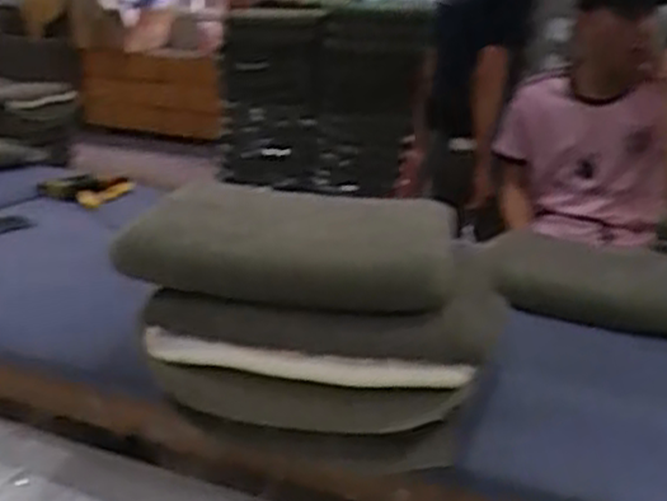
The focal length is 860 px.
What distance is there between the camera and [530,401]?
4.143 ft

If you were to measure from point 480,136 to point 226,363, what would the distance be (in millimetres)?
1429

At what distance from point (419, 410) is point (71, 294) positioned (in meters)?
0.974

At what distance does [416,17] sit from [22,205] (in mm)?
1298

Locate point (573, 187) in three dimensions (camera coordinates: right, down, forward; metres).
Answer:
(0.612, -0.161, 2.234)

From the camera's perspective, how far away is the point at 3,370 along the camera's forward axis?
137.8 centimetres

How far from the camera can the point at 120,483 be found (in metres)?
1.236

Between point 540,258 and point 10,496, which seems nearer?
point 10,496

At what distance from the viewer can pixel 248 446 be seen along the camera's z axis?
1.149 meters

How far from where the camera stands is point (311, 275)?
109.3 centimetres

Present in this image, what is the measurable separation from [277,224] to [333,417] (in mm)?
290

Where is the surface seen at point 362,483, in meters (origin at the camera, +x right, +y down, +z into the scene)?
(0.038, 0.307, 1.142)

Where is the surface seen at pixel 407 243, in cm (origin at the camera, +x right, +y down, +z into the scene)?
(9.3, -0.9, 110.1)

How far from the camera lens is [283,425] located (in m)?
1.070

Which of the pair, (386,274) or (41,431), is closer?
(386,274)

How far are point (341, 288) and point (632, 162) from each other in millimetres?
1306

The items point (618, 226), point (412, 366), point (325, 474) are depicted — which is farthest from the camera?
point (618, 226)

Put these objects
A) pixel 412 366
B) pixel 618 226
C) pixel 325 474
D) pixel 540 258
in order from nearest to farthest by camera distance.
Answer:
pixel 412 366
pixel 325 474
pixel 540 258
pixel 618 226

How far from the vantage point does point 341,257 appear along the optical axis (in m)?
1.105

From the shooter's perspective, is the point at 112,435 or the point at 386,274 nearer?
the point at 386,274

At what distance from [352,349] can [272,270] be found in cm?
14.1

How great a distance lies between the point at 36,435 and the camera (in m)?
1.357

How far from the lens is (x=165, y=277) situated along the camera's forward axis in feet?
3.595
